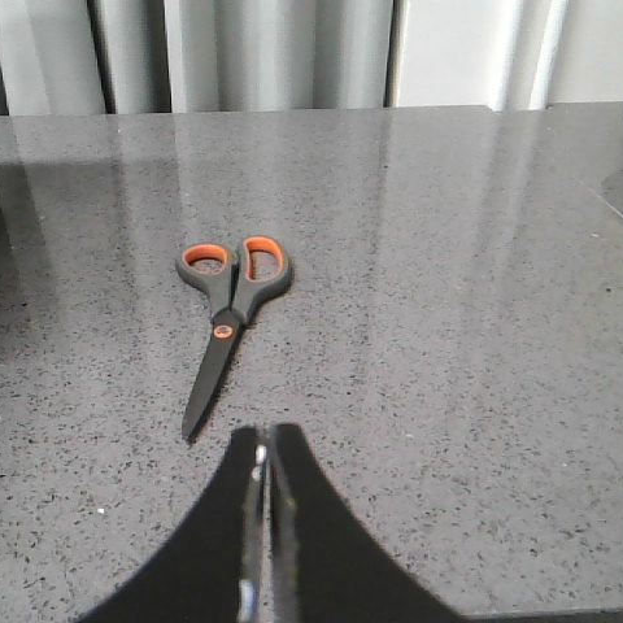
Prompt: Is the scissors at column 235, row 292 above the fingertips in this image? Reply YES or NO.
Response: YES.

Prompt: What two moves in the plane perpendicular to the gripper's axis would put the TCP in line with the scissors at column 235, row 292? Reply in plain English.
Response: The in-plane displacement from the gripper axis to the scissors at column 235, row 292 amounts to 0.7 inches to the left and 2.7 inches down.

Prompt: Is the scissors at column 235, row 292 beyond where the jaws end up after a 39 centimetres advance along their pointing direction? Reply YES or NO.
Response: NO

